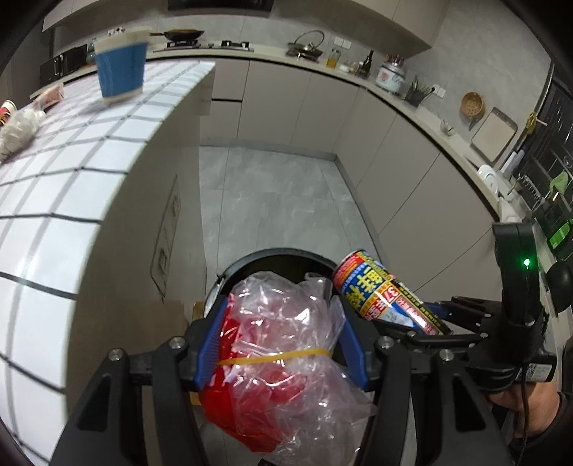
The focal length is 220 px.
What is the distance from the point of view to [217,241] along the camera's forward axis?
1.123 metres

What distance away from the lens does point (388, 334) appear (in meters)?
0.158

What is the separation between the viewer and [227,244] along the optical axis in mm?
1127

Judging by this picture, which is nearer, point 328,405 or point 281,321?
point 328,405

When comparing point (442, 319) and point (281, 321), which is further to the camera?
point (442, 319)

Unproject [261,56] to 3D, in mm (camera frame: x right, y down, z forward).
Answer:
(-122, -1250, 1054)

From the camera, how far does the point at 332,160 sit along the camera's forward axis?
1869mm

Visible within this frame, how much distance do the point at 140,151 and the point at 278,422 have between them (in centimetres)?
17.3

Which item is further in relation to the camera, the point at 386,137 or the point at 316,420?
the point at 386,137

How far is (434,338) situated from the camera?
11.8 centimetres

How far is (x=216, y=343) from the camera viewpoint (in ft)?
0.285

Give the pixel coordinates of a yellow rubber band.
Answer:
[288,356]

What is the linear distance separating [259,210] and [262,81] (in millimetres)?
929

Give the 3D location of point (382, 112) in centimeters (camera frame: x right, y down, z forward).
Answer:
(66.7, -86.2, 112.3)

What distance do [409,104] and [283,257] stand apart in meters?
1.787

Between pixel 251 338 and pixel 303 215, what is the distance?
1316mm

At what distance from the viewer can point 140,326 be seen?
0.168 meters

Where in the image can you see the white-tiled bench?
[90, 151]

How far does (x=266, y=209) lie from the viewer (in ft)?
4.368
